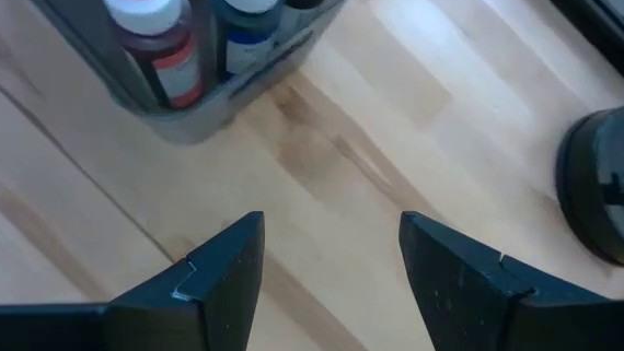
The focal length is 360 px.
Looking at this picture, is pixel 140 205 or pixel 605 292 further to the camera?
pixel 605 292

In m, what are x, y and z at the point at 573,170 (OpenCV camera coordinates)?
(0.195, -0.004, 0.266)

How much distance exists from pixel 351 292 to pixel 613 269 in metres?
0.21

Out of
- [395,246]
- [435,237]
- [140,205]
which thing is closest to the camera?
[435,237]

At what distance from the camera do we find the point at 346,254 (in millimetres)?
233

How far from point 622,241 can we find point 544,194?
0.182 feet

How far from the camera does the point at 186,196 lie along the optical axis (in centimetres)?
21.8

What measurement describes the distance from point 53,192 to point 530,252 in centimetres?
31.9

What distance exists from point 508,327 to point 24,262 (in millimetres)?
235

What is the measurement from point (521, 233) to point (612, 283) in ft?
0.28

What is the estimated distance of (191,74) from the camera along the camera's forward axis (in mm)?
184

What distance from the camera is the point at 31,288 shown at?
19.2cm

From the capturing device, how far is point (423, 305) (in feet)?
0.30

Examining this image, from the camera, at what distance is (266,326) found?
21.6 cm

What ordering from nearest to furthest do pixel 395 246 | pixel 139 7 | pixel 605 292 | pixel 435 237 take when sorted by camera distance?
1. pixel 435 237
2. pixel 139 7
3. pixel 395 246
4. pixel 605 292

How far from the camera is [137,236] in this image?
0.21 metres

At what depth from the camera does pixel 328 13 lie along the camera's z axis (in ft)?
0.58

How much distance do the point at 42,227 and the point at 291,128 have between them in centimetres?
15.7

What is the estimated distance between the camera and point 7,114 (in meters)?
0.20

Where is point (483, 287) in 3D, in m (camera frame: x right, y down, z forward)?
(0.032, 0.021, 0.066)

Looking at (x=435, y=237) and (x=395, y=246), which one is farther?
(x=395, y=246)

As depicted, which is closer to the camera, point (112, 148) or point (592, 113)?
point (112, 148)

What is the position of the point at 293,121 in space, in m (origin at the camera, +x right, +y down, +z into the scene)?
(-0.012, -0.036, 0.240)
